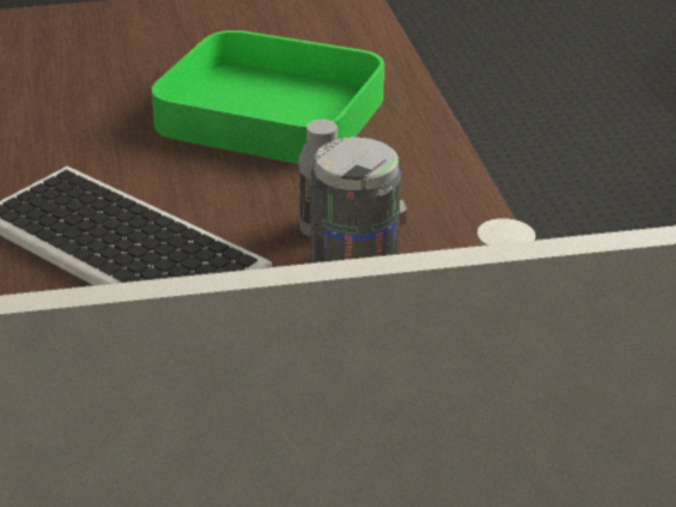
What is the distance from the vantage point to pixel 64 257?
4.221 ft

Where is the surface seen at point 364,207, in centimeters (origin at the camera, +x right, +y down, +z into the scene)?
(2.4, -4.2, 121.0)

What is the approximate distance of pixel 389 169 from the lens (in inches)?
47.65

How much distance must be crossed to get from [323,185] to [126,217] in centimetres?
24.3

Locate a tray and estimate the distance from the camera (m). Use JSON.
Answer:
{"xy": [265, 92], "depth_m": 1.613}

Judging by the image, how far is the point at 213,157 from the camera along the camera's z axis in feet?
4.869

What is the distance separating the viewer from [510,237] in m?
1.293

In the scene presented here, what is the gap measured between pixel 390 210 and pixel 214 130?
338mm

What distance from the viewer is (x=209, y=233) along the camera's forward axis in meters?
1.326

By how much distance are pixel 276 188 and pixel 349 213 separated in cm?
23.1

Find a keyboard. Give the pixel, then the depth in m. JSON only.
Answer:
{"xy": [109, 233], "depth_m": 1.318}

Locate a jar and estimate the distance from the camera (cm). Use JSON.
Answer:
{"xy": [354, 200], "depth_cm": 120.5}

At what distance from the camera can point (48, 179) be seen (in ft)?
4.614

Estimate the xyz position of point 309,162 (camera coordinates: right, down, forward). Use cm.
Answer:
(-2.9, -9.1, 130.1)

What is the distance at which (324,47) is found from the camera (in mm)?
1621

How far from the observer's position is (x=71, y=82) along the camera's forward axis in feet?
5.387

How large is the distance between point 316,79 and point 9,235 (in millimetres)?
486

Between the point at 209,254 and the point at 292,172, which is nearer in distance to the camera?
the point at 209,254
